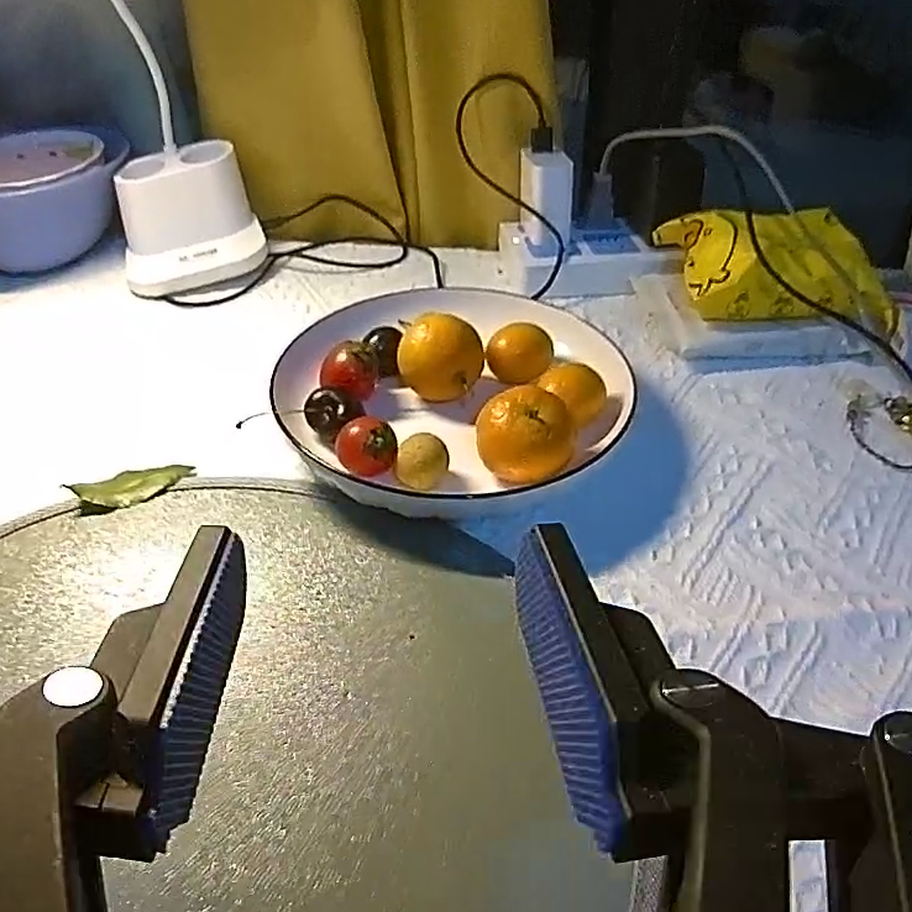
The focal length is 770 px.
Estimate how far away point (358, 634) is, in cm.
27.1
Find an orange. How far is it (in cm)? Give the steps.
Pixel: (524, 430)
Opposite edges: (509, 388), (538, 481)
Size in the image = √((538 − 509)² + (481 − 388)²) = 97 px
Physical size ≈ 4.2 cm
Distance from the camera = focal length × physical size / size in the image = 770 × 4.2 / 97 = 33.3 cm
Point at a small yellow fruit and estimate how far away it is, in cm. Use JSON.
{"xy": [517, 352], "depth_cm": 38.7}
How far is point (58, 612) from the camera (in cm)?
27.8
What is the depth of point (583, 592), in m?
0.097
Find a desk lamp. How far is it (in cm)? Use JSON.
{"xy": [188, 218], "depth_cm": 53.1}
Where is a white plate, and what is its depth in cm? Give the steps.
Pixel: (298, 363)
Opposite edges: (271, 403), (634, 403)
Size in the image = 634 − 271 = 363 px
Physical size ≈ 17.7 cm
Distance from the camera = focal length × physical size / size in the image = 770 × 17.7 / 363 = 37.5 cm
